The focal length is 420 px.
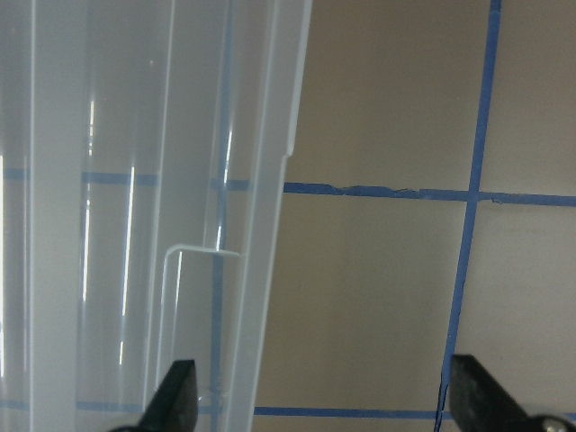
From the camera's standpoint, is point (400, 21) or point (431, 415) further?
point (431, 415)

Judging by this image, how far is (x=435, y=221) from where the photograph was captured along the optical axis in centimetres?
40.3

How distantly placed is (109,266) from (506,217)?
38.5 cm

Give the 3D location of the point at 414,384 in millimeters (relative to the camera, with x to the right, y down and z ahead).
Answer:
(132, 178, 442)

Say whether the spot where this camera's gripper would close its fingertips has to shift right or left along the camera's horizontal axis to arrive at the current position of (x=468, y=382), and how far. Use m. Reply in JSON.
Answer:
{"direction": "right", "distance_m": 0.044}

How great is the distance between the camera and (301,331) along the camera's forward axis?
1.391ft

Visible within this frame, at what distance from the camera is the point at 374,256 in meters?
0.409

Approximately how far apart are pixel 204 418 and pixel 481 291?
315 mm

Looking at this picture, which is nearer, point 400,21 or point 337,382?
point 400,21

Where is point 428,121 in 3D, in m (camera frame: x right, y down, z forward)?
(0.127, -0.087, 0.381)

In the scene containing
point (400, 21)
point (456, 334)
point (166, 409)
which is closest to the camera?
point (166, 409)

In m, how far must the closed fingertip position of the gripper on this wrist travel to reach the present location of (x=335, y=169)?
0.251

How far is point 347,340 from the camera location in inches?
16.84

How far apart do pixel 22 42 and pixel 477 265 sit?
46.3 cm

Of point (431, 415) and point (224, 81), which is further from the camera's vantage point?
point (431, 415)

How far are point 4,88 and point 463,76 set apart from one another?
40.5 cm

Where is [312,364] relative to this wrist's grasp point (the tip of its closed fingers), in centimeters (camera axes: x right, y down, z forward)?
(1.2, 9.5, 27.2)

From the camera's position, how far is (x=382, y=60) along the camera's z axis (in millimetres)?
369

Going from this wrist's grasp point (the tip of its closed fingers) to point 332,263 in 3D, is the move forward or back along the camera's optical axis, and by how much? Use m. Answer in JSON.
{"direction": "forward", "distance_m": 0.249}

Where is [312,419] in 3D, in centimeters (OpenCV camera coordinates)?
(2.4, 21.8, 44.7)

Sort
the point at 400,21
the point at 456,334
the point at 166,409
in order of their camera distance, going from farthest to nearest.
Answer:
the point at 456,334 → the point at 400,21 → the point at 166,409

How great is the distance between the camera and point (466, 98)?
37.8 cm

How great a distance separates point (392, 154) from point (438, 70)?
8.3cm

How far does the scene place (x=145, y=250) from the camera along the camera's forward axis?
40.0cm

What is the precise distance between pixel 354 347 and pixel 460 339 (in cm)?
11.0

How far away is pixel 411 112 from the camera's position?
0.379 meters

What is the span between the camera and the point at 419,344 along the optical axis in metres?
0.432
